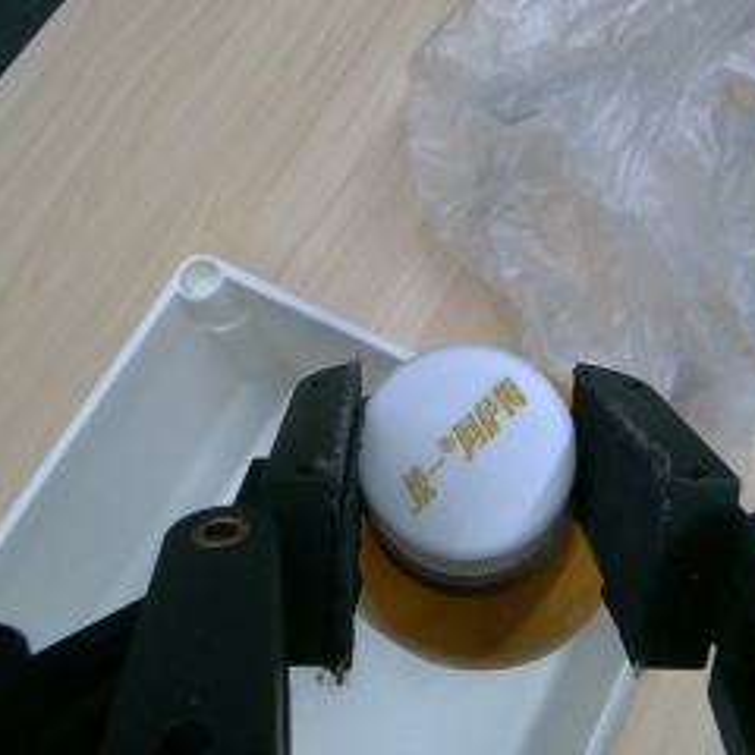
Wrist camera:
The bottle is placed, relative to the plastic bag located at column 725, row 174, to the left in this shot.
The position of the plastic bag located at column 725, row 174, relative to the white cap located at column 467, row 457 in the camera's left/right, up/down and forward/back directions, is 0.11 m right, 0.08 m up and 0.16 m forward.
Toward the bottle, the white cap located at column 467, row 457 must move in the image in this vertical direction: down.
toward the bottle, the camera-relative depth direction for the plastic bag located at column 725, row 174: closer
